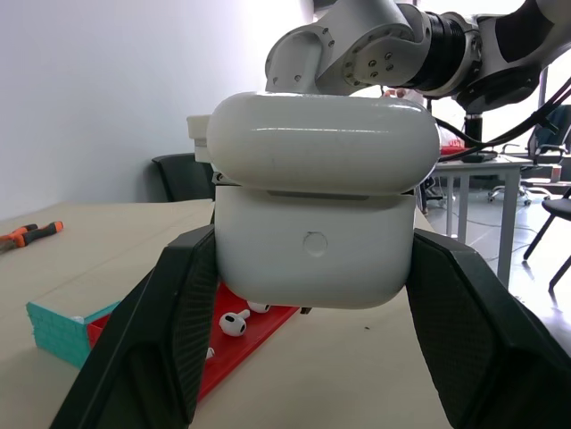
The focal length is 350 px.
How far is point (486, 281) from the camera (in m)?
0.066
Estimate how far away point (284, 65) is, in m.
0.262
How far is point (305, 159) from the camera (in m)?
0.075
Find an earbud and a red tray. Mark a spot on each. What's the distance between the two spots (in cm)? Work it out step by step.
Earbud: at (233, 323), depth ≈ 26.6 cm
Red tray: at (230, 349), depth ≈ 26.0 cm
Gap across the image ≈ 1.7 cm
Depth gap = 26.6 - 26.0 = 0.6 cm
Total distance = √(gap across the image² + depth gap²) = √(1.7² + 0.6²) = 1.8 cm
